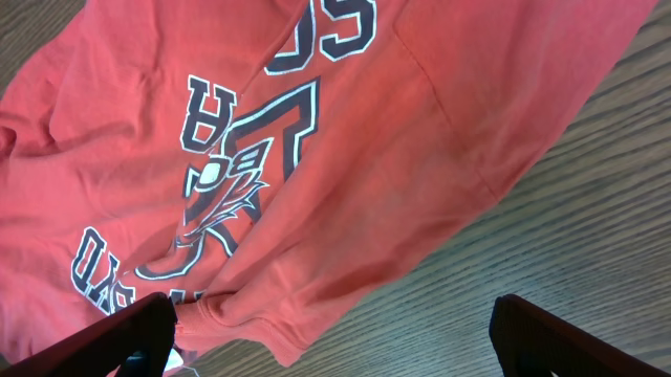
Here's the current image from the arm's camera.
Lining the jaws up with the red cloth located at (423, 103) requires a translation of 2 inches right and 1 inch up.
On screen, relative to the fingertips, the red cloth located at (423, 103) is higher.
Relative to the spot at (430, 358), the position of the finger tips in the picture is higher.
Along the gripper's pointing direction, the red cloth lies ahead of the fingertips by 5 inches.
